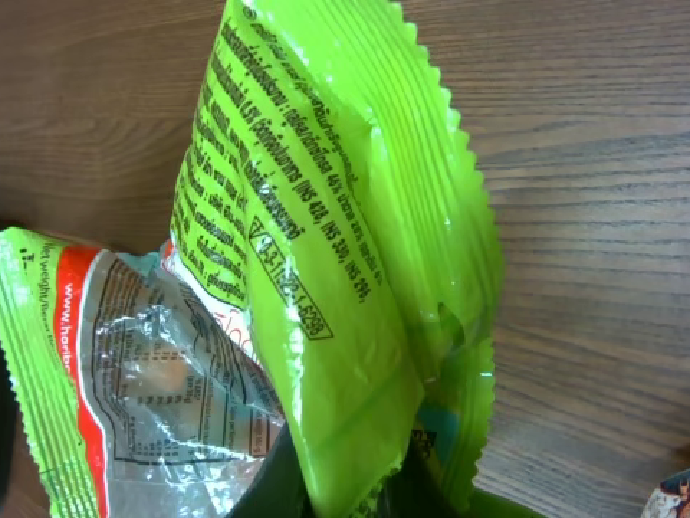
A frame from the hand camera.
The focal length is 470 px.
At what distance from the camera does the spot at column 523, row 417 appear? The depth is 27 centimetres.
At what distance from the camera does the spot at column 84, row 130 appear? The depth is 48 centimetres.
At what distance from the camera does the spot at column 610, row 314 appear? The depth is 25 centimetres.
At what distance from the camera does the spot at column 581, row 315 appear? The depth is 25 centimetres.
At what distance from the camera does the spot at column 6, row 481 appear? The depth is 51 centimetres.
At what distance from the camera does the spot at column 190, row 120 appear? The depth is 41 centimetres.
